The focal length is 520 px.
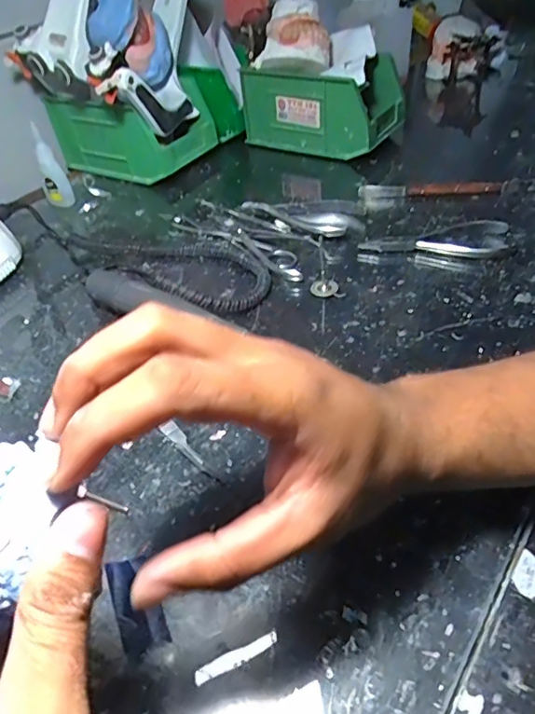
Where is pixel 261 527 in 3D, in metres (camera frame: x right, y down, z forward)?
(-0.002, 0.059, 0.181)

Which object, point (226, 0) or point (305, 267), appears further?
point (226, 0)

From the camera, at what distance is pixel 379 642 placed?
0.23 m

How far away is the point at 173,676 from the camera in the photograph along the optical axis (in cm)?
22.6

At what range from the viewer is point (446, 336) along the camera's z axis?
0.37 metres

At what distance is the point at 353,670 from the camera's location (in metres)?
0.22

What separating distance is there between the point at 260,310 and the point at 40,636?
0.30 m

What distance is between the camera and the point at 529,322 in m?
0.37

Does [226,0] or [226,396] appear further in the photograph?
[226,0]

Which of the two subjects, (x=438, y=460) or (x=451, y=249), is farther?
(x=451, y=249)

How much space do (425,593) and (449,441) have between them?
7.6 centimetres

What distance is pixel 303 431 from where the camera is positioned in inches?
6.91

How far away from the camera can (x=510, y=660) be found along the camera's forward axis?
0.22m

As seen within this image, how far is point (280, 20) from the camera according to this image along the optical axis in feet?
1.87

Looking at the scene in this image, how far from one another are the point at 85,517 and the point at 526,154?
0.59 meters

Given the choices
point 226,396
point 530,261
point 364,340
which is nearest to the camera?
point 226,396

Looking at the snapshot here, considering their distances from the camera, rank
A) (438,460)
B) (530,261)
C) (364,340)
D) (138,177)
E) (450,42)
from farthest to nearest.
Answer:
(450,42)
(138,177)
(530,261)
(364,340)
(438,460)

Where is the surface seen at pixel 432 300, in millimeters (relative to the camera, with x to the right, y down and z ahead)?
(125, -43, 396)

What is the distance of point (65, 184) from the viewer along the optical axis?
557mm

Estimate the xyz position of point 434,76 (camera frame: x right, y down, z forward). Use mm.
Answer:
(251, -421, 784)

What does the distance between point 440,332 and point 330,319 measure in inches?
3.12

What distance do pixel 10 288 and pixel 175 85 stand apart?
296 mm

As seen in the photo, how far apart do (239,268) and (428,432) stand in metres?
0.27
